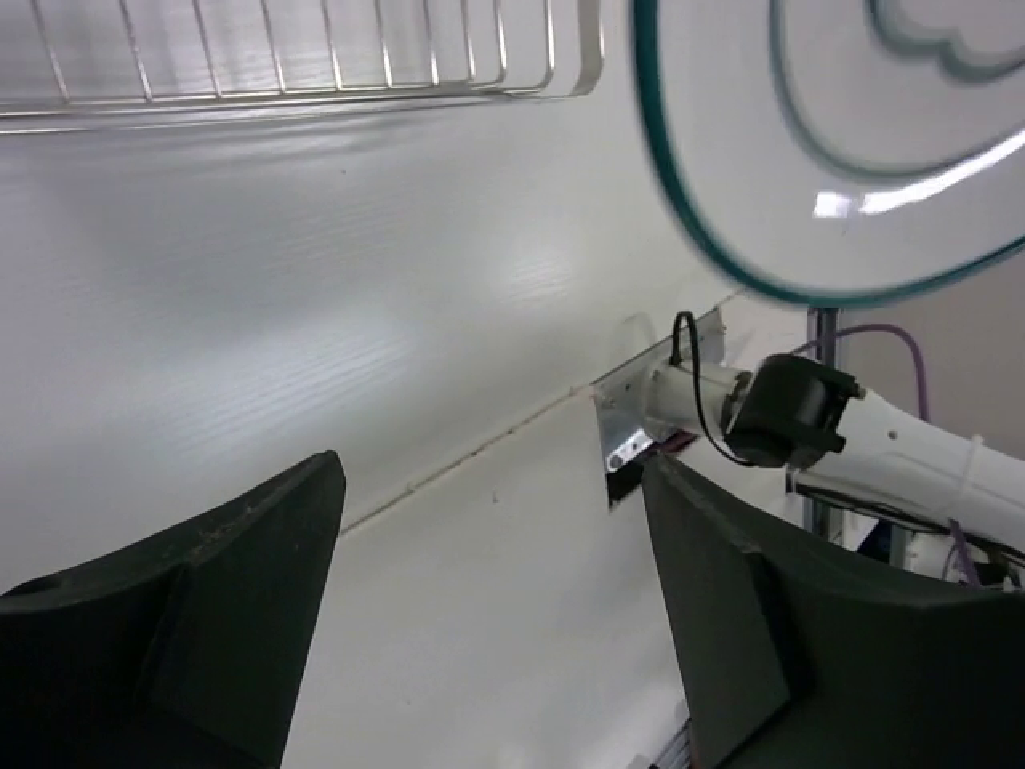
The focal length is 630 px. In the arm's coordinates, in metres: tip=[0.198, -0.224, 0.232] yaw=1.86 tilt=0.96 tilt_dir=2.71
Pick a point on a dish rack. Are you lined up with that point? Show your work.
Dish rack: at (87, 64)
Spot straight below the gripper: (190, 357)
Offset right in the image ≈ -0.028 m
Offset up in the image ≈ 0.129 m
Image right, in the arm's axes = (cos(yaw), sin(yaw)) = (cos(1.86), sin(1.86)) = (-0.285, 0.958)
Image up, in the arm's axes = (-sin(yaw), cos(yaw)) = (-0.958, -0.285)
Move = offset right × image right + offset up × image up = -0.028 × (-0.285, 0.958) + 0.129 × (-0.958, -0.285) = (-0.116, -0.064) m
Goal = tip + move = (0.198, -0.224) + (-0.116, -0.064) = (0.082, -0.288) m
Distance to move = √((-0.116)² + (-0.064)²) = 0.132 m
Lined up (within 0.02 m)? 0.132 ≥ 0.02, so no
